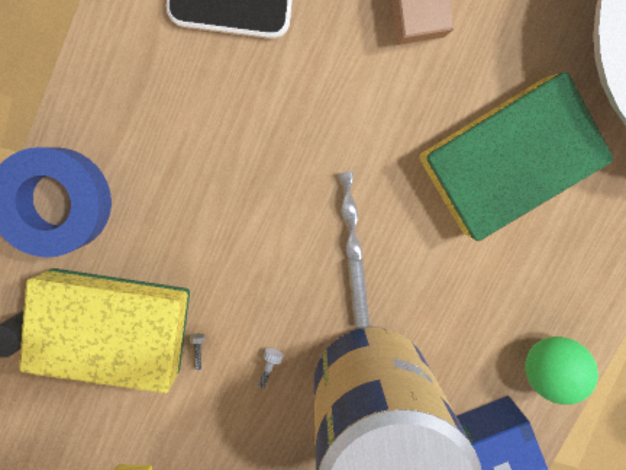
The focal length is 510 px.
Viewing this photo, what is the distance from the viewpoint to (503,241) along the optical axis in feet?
1.043

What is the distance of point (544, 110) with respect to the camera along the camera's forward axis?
279 mm

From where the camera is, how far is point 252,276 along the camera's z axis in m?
0.320

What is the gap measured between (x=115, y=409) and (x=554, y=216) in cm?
30.6

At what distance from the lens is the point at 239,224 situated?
1.032 ft

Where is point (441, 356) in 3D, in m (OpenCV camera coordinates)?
(0.083, 0.078, 0.331)

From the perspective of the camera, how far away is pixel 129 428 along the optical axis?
1.107 feet

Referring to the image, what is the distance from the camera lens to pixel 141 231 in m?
0.315

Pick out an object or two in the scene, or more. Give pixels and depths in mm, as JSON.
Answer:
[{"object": "sponge", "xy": [103, 330], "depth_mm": 295}, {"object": "bolt", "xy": [271, 360], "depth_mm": 317}, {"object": "can", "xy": [390, 450], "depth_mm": 221}, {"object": "ball", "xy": [561, 370], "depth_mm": 294}]

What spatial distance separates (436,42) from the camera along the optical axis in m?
0.297

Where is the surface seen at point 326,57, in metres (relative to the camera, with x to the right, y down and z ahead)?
(0.008, -0.105, 0.298)

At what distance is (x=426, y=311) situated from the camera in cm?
32.5
